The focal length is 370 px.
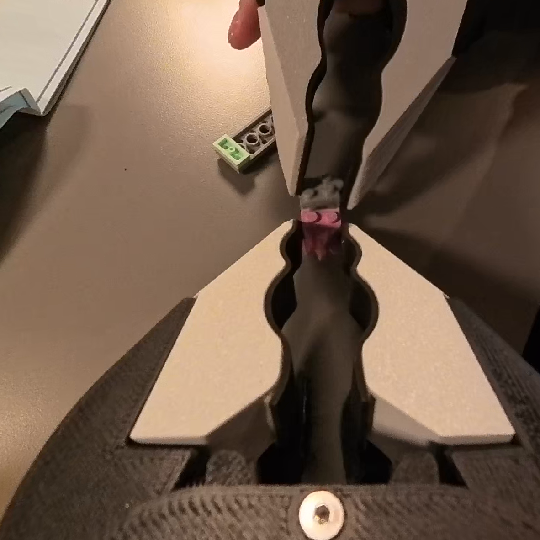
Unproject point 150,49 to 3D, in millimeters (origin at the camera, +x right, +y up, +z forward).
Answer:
(-58, 114, 201)

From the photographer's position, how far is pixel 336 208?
14.9 cm

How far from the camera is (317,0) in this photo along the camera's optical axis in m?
0.120

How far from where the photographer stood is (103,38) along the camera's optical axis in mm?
205

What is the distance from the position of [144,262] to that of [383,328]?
0.112 meters

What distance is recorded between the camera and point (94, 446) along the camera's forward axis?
68 millimetres

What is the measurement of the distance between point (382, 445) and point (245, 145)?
14.2cm

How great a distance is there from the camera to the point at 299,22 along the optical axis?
0.403ft

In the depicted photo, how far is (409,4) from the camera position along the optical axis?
4.54 inches

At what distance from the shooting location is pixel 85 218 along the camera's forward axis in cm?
17.1

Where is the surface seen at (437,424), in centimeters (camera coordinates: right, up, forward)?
(3.1, -2.8, 6.2)

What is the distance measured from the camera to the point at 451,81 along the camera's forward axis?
0.183 meters

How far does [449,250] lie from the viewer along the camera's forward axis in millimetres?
154

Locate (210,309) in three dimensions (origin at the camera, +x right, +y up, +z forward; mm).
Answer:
(-13, -10, 95)
